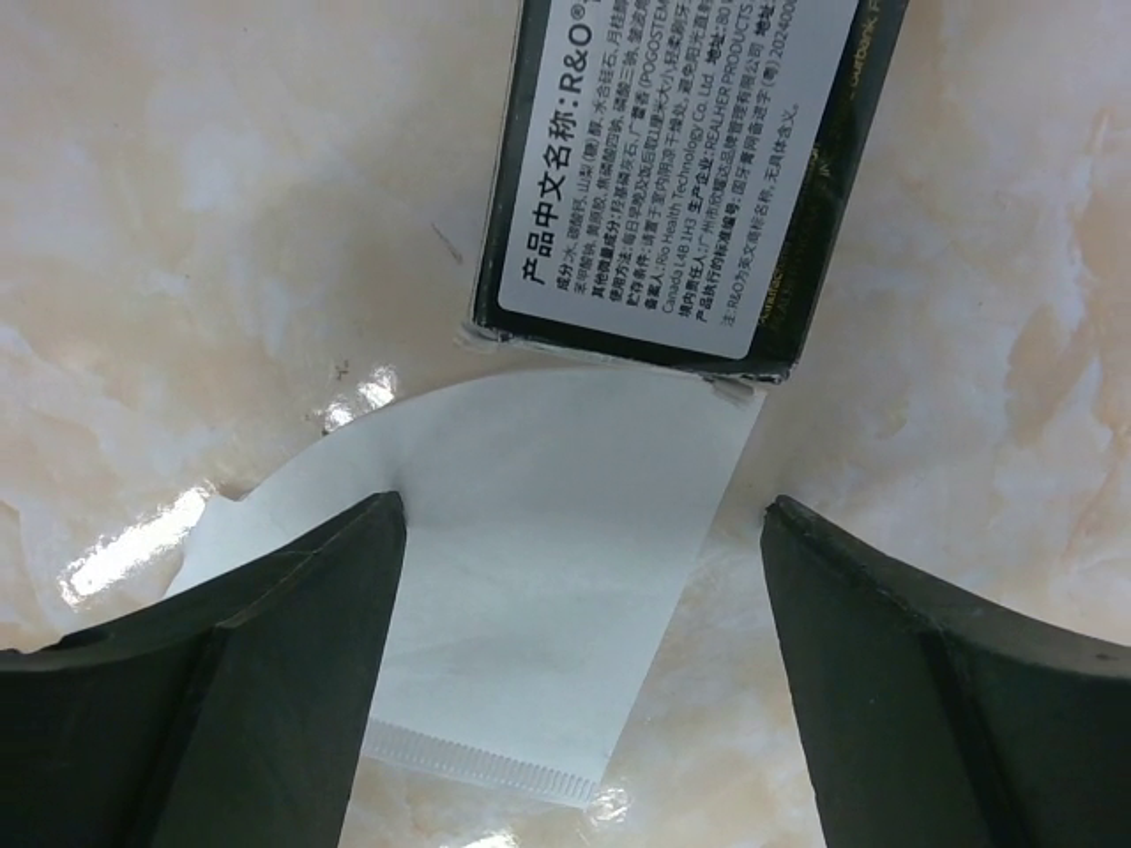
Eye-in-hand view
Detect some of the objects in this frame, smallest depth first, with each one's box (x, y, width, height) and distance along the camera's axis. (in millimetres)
- black box: [470, 0, 438, 382], 87 mm
- white paper packet: [168, 369, 592, 437], 149 mm

